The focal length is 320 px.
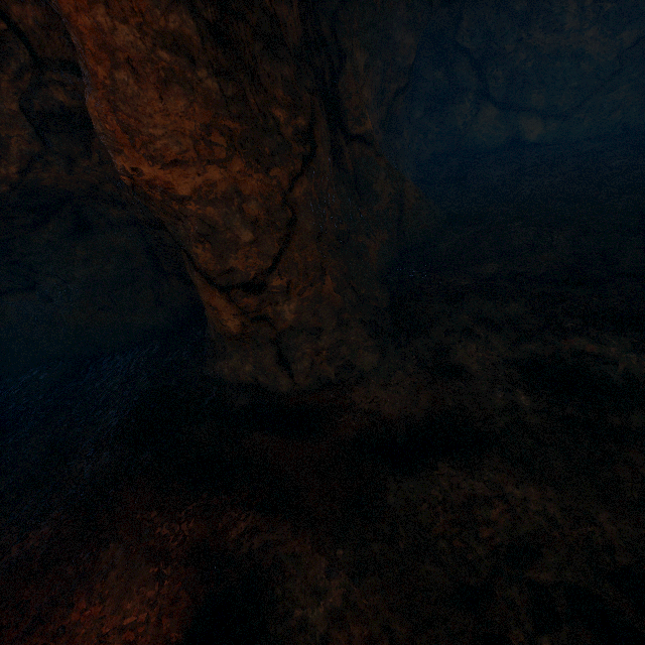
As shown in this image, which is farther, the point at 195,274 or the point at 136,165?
the point at 195,274

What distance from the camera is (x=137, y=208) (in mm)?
4113

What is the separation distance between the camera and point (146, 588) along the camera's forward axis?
2248 mm

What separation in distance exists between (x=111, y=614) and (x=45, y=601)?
2.15 feet

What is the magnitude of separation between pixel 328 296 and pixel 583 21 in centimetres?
928

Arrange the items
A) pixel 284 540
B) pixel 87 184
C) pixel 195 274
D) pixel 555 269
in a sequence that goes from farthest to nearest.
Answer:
1. pixel 87 184
2. pixel 555 269
3. pixel 195 274
4. pixel 284 540

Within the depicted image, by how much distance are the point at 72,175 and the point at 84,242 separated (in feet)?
3.56

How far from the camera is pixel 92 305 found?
5.09m

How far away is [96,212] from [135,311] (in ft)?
5.13

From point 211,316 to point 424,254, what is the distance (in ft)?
11.3

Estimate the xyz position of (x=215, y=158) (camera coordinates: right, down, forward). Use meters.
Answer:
(-0.87, -1.32, 2.61)

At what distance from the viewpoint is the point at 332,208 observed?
4133 mm

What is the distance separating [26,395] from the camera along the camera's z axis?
486cm

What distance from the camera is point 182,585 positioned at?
2.21 metres

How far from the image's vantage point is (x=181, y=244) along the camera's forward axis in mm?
3271

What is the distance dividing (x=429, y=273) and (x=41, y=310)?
6.25 meters

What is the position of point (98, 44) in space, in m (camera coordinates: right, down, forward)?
(-1.51, -1.87, 2.17)

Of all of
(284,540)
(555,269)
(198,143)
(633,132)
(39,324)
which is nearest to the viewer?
(284,540)

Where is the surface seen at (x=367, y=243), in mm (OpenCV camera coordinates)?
(651, -1148, 4680)

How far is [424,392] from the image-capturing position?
298 cm

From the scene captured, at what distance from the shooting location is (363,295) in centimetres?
355

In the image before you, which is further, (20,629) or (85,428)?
(85,428)

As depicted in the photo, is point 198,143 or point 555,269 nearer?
point 198,143
